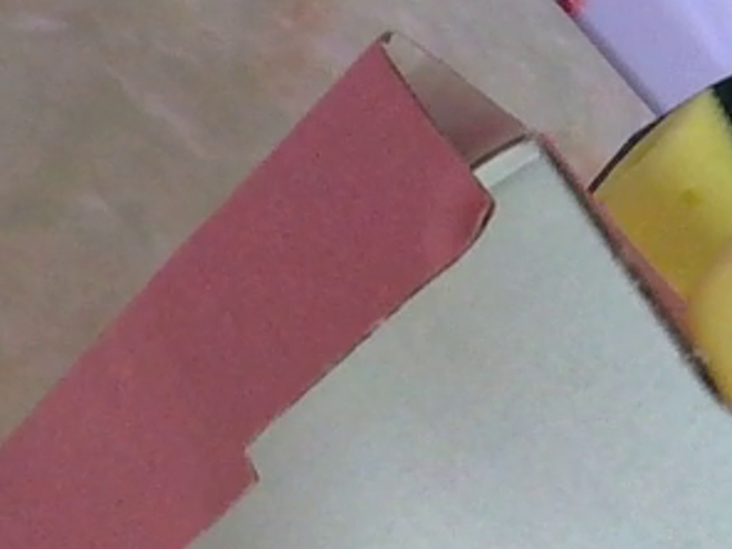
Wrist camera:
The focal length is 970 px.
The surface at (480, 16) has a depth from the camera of 545 millimeters.
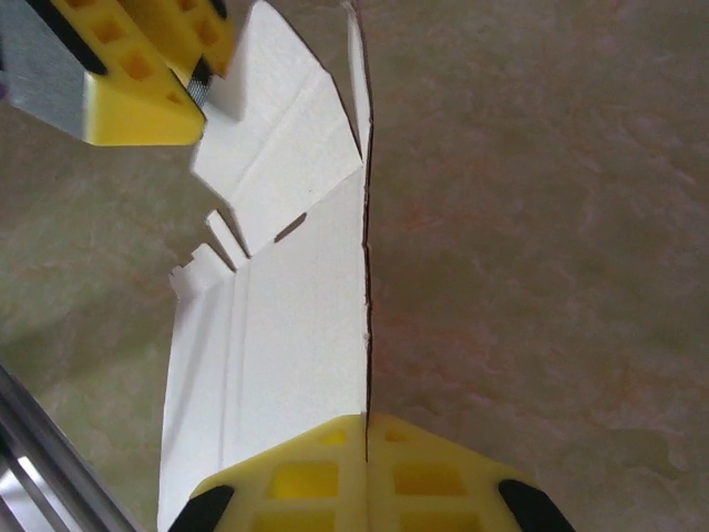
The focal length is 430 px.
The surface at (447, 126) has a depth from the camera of 409 millimeters.
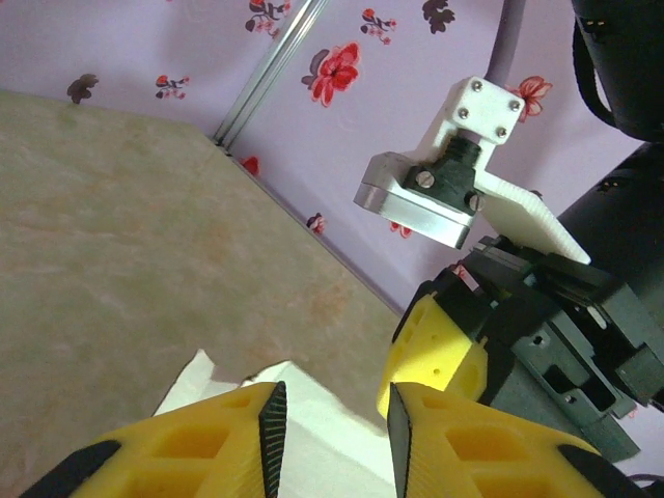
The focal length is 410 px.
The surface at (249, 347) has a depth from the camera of 366 millimeters.
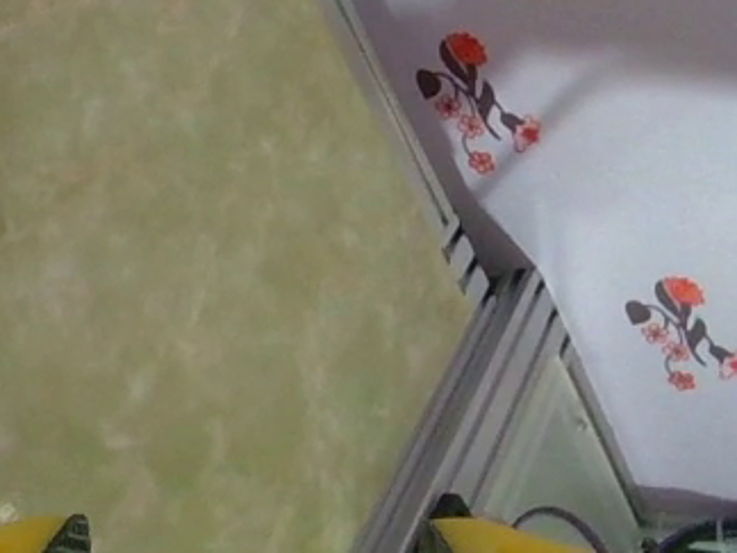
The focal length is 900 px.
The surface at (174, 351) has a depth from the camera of 425 millimeters.
